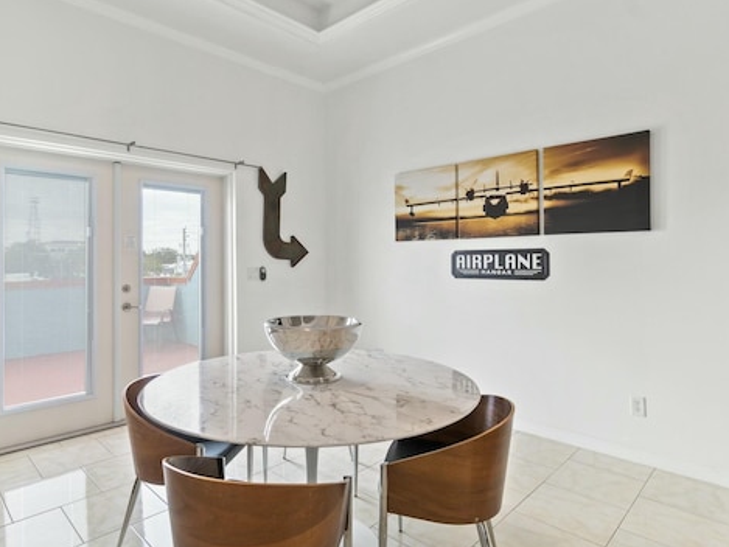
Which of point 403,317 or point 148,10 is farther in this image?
point 403,317

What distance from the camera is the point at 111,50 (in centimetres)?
316

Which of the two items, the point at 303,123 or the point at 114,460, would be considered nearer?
the point at 114,460

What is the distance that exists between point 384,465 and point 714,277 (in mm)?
2263

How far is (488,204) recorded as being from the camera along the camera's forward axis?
11.4 ft

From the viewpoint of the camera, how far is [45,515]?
2100 mm

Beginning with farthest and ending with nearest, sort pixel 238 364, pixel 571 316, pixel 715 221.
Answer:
pixel 571 316
pixel 715 221
pixel 238 364

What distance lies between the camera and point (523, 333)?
3357 millimetres

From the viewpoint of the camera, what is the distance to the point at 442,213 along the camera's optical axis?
376 centimetres

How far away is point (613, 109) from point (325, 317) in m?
2.23

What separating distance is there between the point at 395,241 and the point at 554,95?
5.32 feet

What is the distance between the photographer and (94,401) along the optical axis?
3.19 m

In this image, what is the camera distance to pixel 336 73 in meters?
4.41

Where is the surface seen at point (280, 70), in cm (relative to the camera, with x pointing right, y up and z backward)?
(-79, 187, -424)

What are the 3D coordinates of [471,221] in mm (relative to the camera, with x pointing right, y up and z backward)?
(812, 394, -3584)

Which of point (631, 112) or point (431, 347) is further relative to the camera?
point (431, 347)

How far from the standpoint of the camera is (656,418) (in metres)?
2.84

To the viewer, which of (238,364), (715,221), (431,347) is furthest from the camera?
(431,347)

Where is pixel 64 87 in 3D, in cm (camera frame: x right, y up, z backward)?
(-199, 123, -294)

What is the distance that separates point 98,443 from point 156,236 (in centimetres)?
156

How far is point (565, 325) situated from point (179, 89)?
335 cm

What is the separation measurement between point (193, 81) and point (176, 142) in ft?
1.75

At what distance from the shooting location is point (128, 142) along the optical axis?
3.24 meters
